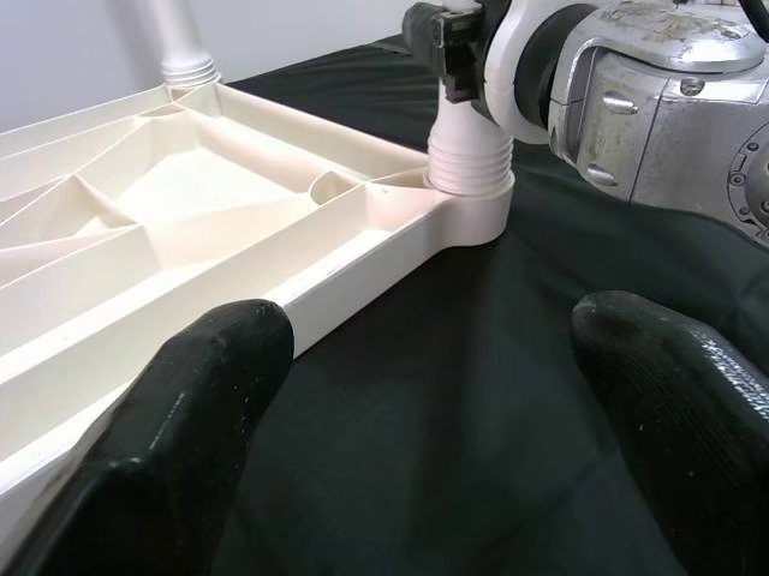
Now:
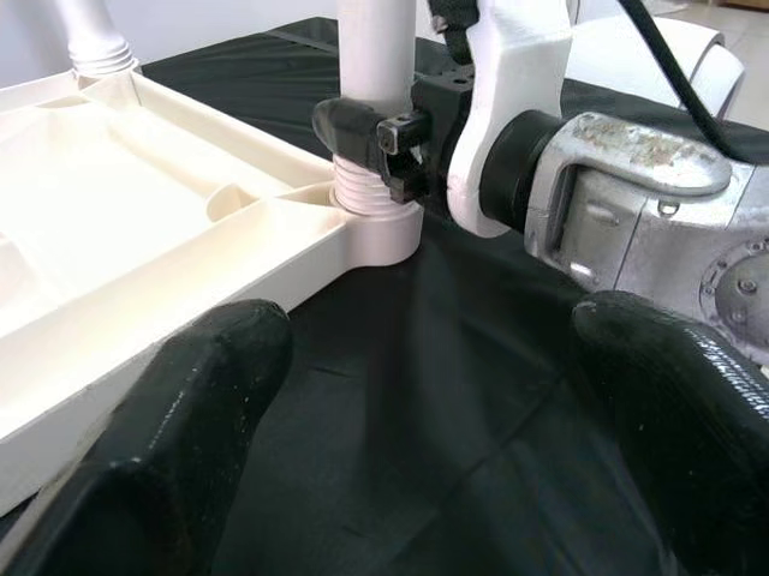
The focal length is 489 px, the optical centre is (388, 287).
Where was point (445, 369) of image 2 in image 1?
[538, 335]
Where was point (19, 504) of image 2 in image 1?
hidden
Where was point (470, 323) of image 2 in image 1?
[557, 296]
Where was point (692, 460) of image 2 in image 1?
on the gripper
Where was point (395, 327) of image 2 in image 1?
[486, 299]
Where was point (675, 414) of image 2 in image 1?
on the gripper
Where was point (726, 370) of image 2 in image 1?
on the gripper
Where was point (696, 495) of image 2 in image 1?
on the gripper
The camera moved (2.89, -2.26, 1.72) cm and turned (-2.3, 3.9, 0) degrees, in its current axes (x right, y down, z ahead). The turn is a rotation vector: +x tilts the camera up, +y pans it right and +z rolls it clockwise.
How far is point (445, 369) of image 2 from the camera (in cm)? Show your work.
Same point in image 1: (538, 335)
Lens distortion: small
Without the rotation = (538, 335) rotated by (2.3, -3.9, 0) degrees = (502, 315)
Shift in x = 502 - 445 = 57 px
Pixels from centre = 502 - 388 = 114 px
Depth = (focal length * move right - pixels from centre * move ahead) / shift = (489 * 2.89 - 114 * 1.72) / 57 = (1413.21 - 196.08) / 57 = 1217.13 / 57 = 21.4 cm
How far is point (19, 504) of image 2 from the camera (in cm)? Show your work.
Same point in image 1: hidden, so can't triangulate
Estimated depth: about 16.1 cm
